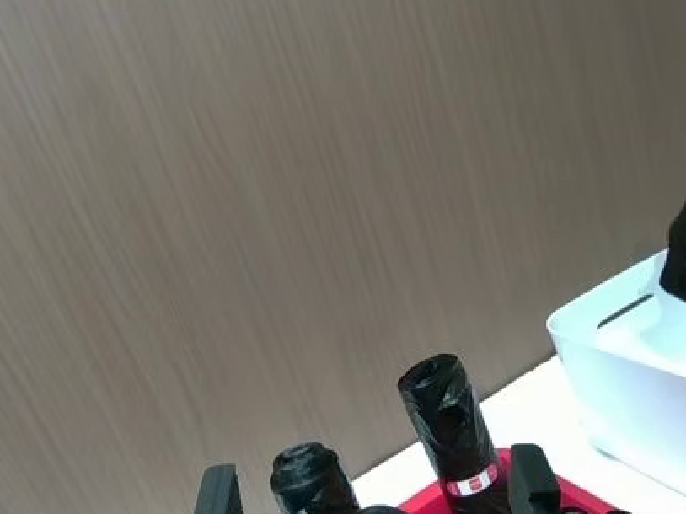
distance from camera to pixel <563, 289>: 69.8 cm
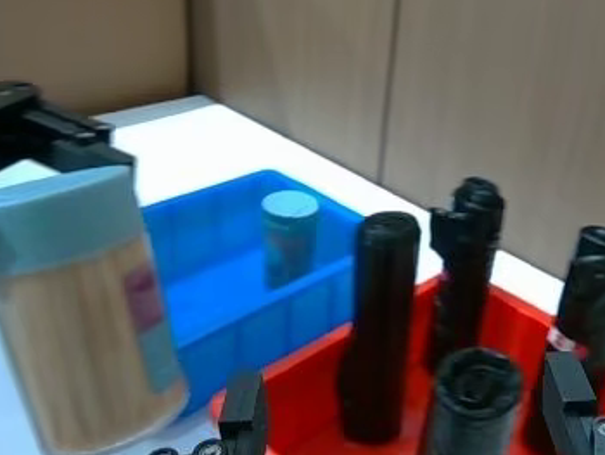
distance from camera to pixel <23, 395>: 21.7 cm
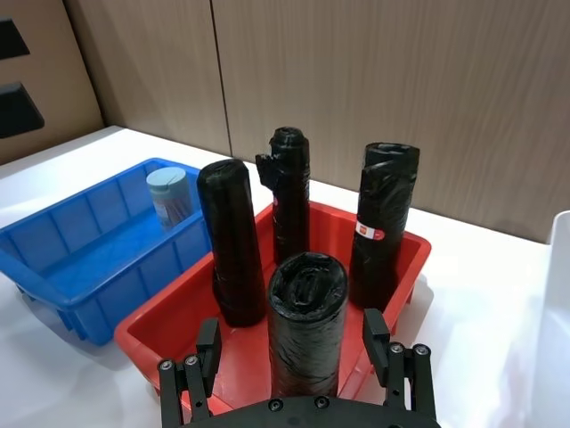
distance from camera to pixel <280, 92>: 54.1 cm
